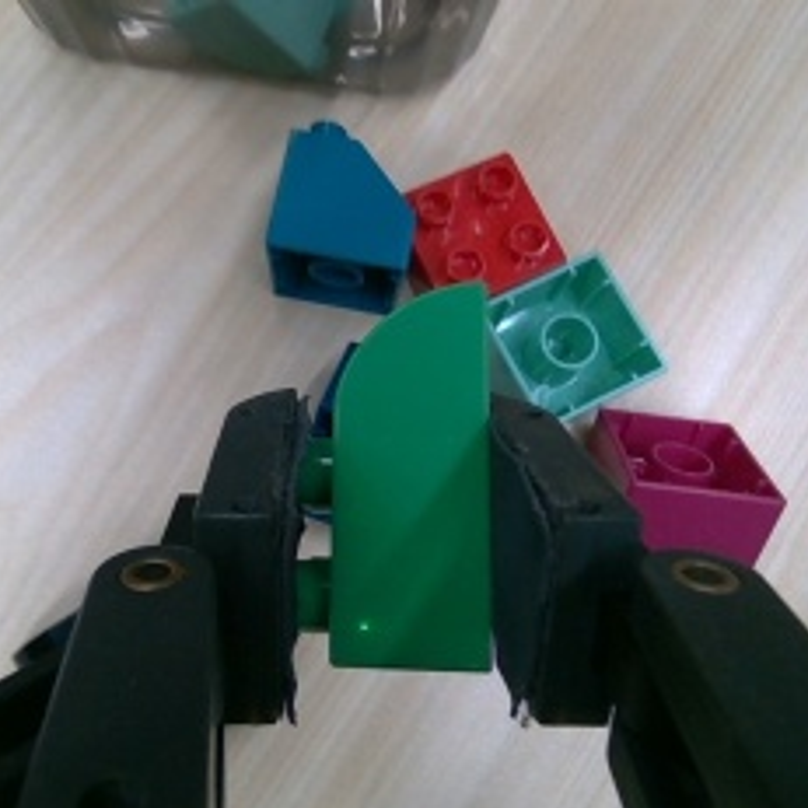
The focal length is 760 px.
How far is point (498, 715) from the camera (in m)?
0.175
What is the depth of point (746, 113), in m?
0.206
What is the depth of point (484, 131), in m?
0.206
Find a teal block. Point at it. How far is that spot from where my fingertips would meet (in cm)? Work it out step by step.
Where the fingertips would meet: pixel (386, 470), depth ≈ 11.4 cm
Teal block: pixel (575, 348), depth ≈ 17.6 cm
Forward = object depth − fingertip depth = 17.6 − 11.4 = 6.2 cm
Right of the fingertips ≈ 4.9 cm
Down from the fingertips ≈ -2.4 cm
Total distance = √(forward² + right² + down²) = √(6.2² + 4.9² + (-2.4)²) = 8.3 cm
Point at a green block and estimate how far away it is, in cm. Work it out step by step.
Location: (410, 536)
Edge pixels: (410, 306), (410, 666)
Span in pixels = 666 − 306 = 360 px
True span ≈ 4.5 cm
Depth = focal length × true span / span in pixels = 760 × 4.5 / 360 = 9.5 cm
